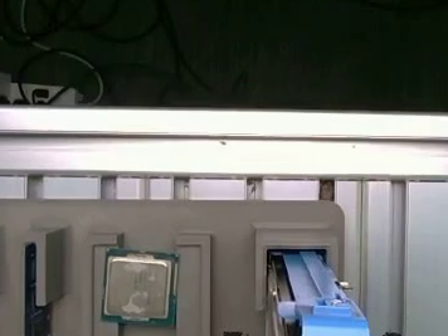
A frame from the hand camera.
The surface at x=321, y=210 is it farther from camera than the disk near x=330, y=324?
yes
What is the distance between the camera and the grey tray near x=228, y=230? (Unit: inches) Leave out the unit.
10.6
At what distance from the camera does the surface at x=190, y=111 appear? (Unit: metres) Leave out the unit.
0.276
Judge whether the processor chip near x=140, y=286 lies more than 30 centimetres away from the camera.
no
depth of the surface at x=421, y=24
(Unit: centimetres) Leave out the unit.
105.7
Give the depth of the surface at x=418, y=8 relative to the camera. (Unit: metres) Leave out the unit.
1.056
